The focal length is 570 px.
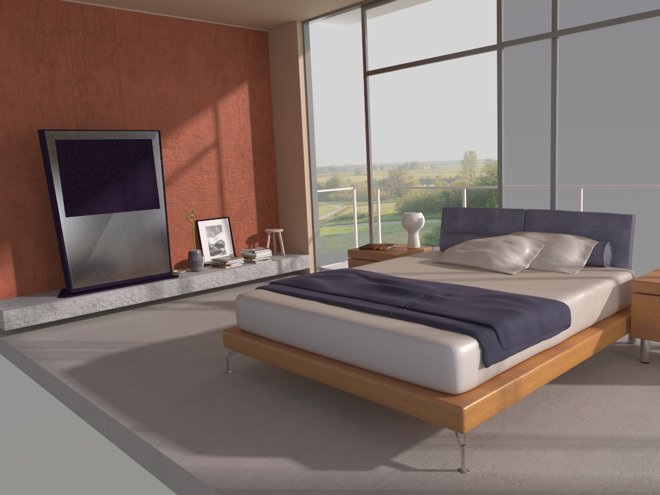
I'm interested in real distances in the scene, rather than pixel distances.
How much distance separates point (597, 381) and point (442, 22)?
74.0ft

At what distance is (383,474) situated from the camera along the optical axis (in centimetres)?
259

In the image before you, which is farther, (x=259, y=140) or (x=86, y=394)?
(x=259, y=140)

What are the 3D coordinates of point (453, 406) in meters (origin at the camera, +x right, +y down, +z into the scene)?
(0.56, 0.72, 2.57)

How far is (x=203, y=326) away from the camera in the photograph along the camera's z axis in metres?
5.21

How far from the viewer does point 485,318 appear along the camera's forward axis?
290cm

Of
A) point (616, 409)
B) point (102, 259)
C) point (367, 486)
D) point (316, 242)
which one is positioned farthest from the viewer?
point (316, 242)

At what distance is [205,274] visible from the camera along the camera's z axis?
250 inches

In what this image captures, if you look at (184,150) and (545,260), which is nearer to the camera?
(545,260)

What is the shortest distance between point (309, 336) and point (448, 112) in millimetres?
22192

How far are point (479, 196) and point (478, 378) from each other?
74.8ft

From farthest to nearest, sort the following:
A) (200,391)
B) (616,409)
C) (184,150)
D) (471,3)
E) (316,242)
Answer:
(471,3) > (316,242) > (184,150) > (200,391) > (616,409)

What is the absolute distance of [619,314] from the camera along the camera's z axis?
386cm

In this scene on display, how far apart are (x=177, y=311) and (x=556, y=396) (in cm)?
380

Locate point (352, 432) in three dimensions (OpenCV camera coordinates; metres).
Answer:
(0.12, 0.98, 3.02)

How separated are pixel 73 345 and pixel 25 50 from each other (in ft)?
9.49

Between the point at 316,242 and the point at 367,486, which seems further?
the point at 316,242

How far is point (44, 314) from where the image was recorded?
523cm

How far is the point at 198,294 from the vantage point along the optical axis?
6560 mm

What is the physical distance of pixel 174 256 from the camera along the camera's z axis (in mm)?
6708

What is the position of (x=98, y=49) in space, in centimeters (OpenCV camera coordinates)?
(-241, -206, 595)

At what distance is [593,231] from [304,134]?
388 cm

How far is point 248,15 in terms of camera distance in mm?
6604
